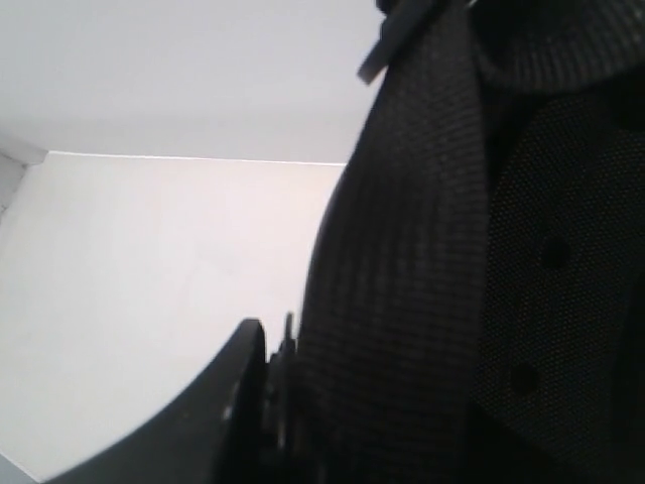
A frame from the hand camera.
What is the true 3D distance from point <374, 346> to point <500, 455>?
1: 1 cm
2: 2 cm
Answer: 2
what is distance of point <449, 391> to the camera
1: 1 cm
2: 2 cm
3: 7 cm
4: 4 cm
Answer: 3
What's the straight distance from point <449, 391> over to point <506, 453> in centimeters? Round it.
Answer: 1 cm
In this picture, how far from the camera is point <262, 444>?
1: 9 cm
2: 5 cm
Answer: 1
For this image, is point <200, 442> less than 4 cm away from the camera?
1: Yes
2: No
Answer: 2
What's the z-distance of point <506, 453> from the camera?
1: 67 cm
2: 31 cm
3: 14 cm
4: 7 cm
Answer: 4
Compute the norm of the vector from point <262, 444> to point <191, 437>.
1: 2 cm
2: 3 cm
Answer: 1
